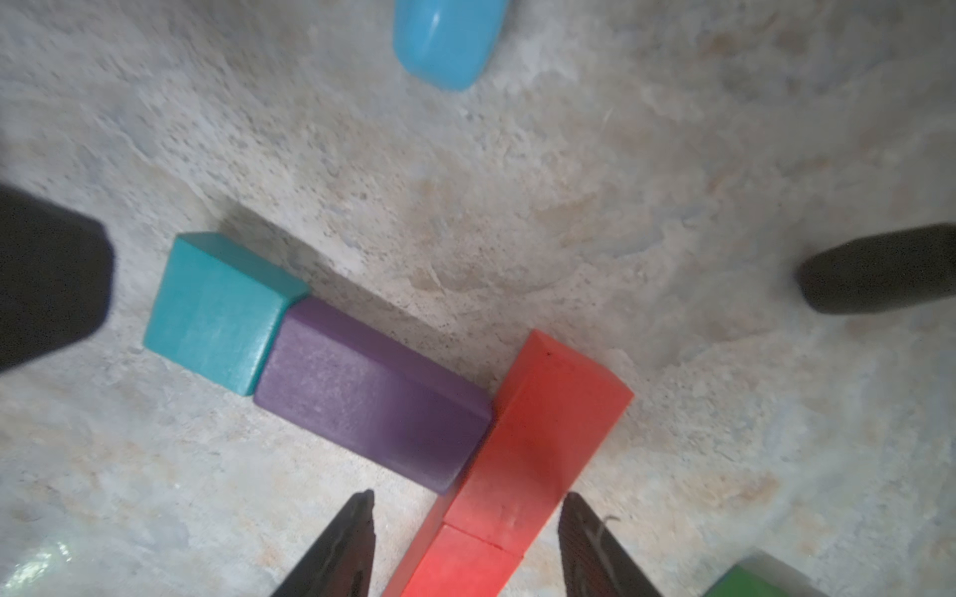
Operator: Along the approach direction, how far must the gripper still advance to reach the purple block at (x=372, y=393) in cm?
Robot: 1.0 cm.
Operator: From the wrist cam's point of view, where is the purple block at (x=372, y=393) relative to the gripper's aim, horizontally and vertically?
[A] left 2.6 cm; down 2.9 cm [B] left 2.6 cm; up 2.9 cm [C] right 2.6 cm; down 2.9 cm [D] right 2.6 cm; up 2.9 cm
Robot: B
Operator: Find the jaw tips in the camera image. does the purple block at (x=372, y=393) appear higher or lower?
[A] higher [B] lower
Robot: A
